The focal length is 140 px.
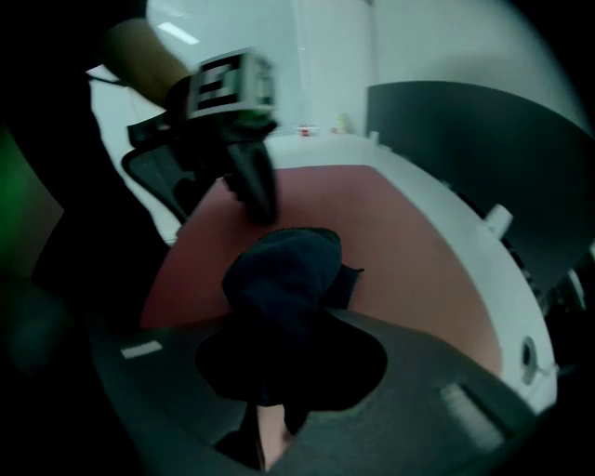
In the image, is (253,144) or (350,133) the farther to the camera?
(350,133)

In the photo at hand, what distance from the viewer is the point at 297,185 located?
260mm

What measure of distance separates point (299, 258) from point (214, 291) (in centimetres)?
9.5

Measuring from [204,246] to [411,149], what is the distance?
55.3cm

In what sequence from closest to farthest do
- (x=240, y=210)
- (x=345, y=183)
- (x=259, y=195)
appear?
1. (x=259, y=195)
2. (x=240, y=210)
3. (x=345, y=183)

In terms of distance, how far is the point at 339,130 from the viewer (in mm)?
632

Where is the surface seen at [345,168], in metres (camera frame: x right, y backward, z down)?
(0.114, -0.306, -0.160)

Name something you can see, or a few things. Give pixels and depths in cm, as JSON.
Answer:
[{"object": "dark cloth", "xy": [284, 274], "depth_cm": 9.1}]

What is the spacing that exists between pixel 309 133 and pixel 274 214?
0.67 meters

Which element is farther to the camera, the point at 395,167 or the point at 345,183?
the point at 395,167

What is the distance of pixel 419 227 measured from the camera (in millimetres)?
170

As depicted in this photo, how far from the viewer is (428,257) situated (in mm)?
133

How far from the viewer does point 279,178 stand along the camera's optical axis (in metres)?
0.29

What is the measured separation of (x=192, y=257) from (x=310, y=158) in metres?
0.36

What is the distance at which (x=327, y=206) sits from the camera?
8.30 inches

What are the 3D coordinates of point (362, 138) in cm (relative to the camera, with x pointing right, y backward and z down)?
(29.9, -54.1, -44.9)

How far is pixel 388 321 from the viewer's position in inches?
3.68

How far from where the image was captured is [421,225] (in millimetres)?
172
